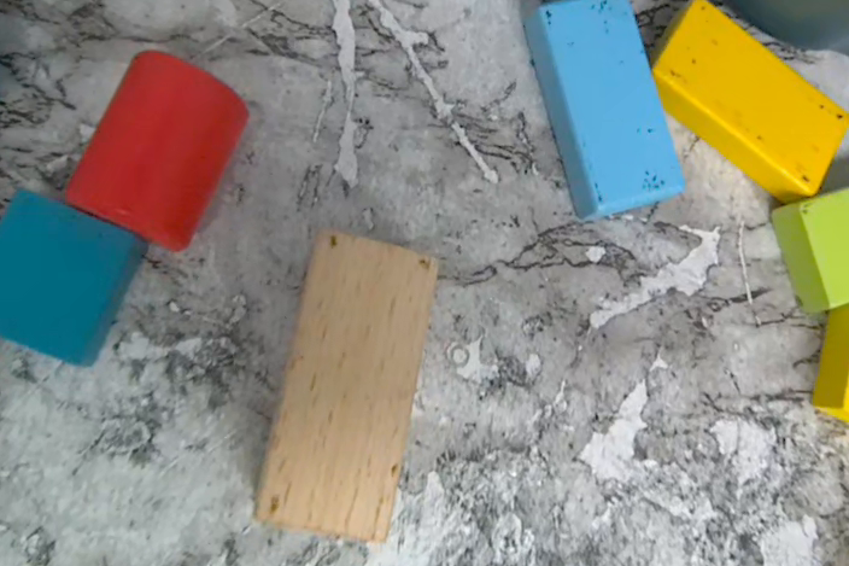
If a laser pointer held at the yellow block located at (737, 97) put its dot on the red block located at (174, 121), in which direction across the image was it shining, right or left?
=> left
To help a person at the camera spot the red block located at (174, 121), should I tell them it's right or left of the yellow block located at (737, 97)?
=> left
